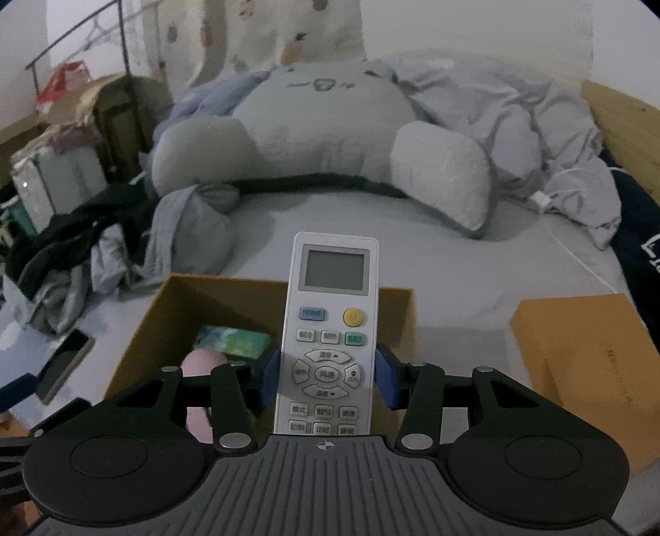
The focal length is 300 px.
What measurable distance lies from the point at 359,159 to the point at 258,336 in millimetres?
431

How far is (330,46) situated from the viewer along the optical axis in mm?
995

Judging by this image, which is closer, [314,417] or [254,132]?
[314,417]

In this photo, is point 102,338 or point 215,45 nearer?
point 102,338

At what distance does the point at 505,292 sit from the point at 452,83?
65.5 centimetres

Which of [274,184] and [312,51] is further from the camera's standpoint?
[312,51]

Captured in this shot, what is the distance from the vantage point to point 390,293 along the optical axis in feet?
1.003

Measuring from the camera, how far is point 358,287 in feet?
0.444

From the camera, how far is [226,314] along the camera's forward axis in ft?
1.196

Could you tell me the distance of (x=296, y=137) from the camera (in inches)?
23.31

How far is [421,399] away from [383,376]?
3.9 cm

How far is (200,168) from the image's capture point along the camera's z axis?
55.1cm

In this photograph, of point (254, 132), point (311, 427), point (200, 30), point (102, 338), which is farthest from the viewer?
point (200, 30)

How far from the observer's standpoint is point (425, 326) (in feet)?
1.319

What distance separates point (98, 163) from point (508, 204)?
4.969 feet

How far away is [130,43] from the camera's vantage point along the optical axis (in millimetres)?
948

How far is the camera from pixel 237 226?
2.015ft

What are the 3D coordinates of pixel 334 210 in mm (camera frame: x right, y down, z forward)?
(17, -137, 643)

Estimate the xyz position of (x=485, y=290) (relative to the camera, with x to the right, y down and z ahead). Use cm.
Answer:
(25.0, 2.3, 44.1)

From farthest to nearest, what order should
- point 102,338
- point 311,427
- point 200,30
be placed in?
point 200,30, point 102,338, point 311,427

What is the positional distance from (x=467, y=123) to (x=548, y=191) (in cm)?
27.7

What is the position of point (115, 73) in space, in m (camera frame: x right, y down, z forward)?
(-1.075, -1.031, 1.040)

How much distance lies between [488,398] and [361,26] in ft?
4.356
